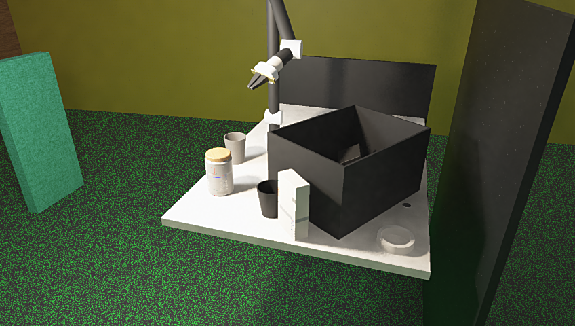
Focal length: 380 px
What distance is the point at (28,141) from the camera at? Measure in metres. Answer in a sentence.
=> The z-distance from the camera to the point at (28,141) is 2.47 meters.
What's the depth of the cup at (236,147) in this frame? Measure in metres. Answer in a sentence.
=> Judging by eye, the cup at (236,147) is 1.38 meters from the camera.
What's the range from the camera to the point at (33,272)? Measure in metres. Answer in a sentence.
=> Seen from the camera, the point at (33,272) lies at a depth of 2.12 meters.
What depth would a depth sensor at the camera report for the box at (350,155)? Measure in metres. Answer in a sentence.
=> In camera coordinates, the box at (350,155) has a depth of 1.29 meters.
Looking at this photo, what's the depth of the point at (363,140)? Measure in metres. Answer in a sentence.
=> From the lens, the point at (363,140) is about 1.38 meters away.
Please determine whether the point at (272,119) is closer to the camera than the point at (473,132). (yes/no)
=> no
